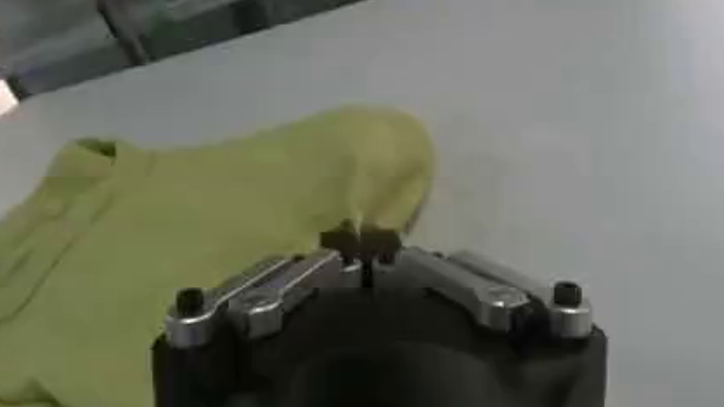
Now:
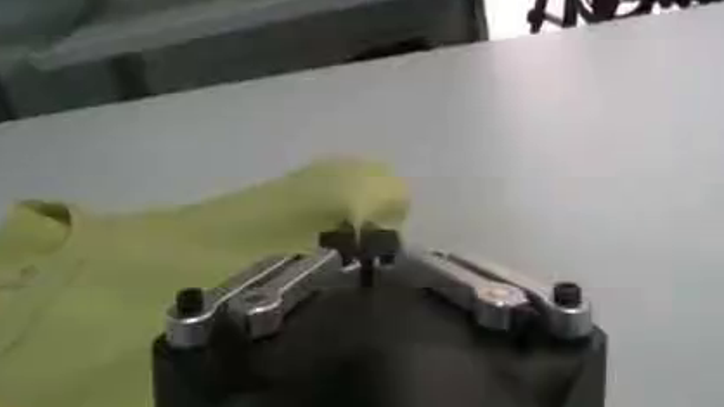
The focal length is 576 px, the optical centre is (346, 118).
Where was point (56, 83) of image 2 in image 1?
[190, 34]
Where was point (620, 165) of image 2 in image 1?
out of view
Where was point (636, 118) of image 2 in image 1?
out of view
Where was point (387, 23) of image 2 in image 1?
out of view
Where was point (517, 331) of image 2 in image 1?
on the gripper
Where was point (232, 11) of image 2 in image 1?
out of view
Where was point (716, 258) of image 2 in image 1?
out of view
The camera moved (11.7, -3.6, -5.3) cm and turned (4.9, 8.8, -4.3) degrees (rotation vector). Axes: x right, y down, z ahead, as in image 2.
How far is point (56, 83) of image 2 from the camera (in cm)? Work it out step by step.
Same point in image 1: (190, 34)
Lens distortion: small
With the camera's turn undone = (190, 34) rotated by (-4.9, -8.8, 4.3) degrees = (98, 65)
Shift in x = 98 - 56 = 42 px
Pixels from centre = 98 - 346 = -248 px
Depth = (focal length * move right - pixels from centre * move ahead) / shift = (576 * 11.7 - (-248) * (-5.3)) / 42 = (6739.2 - 1314.4) / 42 = 5424.8 / 42 = 129.2 cm
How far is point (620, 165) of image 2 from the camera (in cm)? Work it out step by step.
Same point in image 1: out of view, so can't triangulate
Estimated depth: about 30.4 cm
